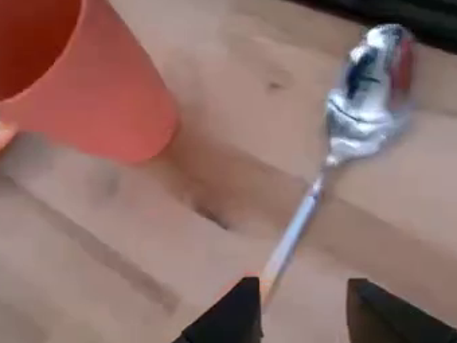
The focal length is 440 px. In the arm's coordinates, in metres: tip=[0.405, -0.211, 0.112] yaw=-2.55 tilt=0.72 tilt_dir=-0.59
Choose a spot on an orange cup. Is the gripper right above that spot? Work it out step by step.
Orange cup: pixel (54, 69)
Going straight down, the gripper lands at: (363, 330)
Offset right in the picture: about -0.100 m
Offset up in the picture: about 0.092 m
Picture right, in the arm's axes = (cos(yaw), sin(yaw)) = (cos(-2.55), sin(-2.55)) = (-0.830, -0.558)
Picture up, in the arm's axes = (-sin(yaw), cos(yaw)) = (0.558, -0.830)
Move = offset right * picture right + offset up * picture up = -0.100 * (-0.830, -0.558) + 0.092 * (0.558, -0.830) = (0.134, -0.021) m
Goal = tip + move = (0.405, -0.211) + (0.134, -0.021) = (0.539, -0.232) m
Length of the move = sqrt(0.134^2 + (-0.021)^2) = 0.136 m
Lined up (within 0.02 m)? 0.136 >= 0.02, so no
